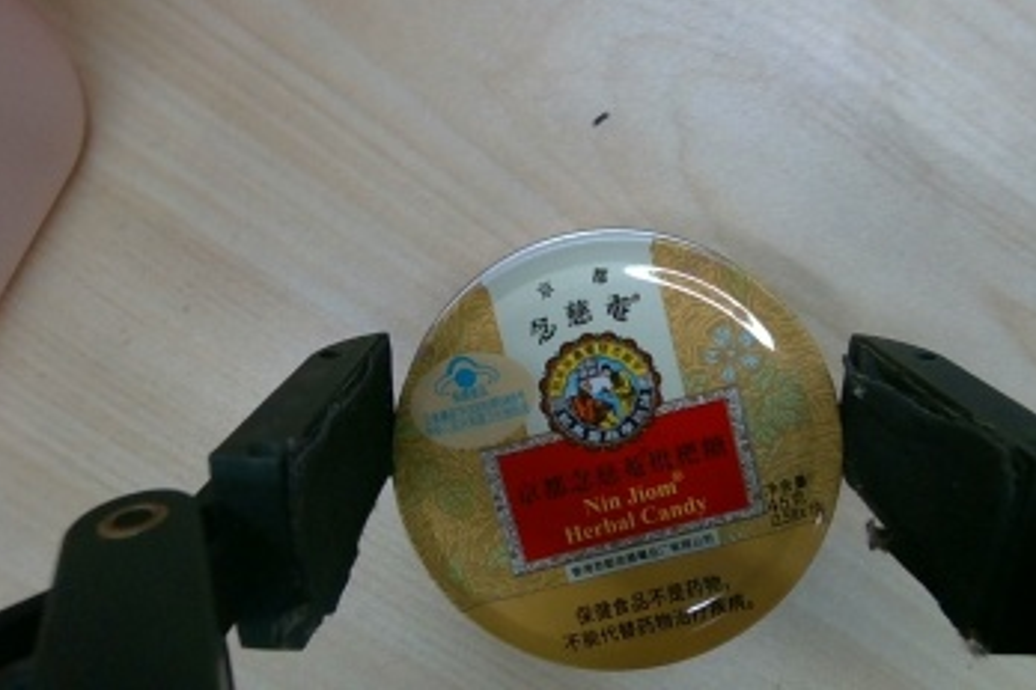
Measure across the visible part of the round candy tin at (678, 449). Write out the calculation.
Real size ≈ 6.0 cm
Edge pixels: (397, 449), (838, 449)
Size in pixels = 838 − 397 = 441 px
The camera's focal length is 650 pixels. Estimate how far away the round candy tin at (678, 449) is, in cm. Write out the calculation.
Depth = focal length × real size / size in pixels = 650 × 6.0 / 441 = 8.8 cm
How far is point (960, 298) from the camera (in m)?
0.120
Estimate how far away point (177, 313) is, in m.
0.123
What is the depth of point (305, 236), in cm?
12.0
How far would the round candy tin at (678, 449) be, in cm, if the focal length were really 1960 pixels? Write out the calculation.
Depth = focal length × real size / size in pixels = 1960 × 6.0 / 441 = 26.7 cm
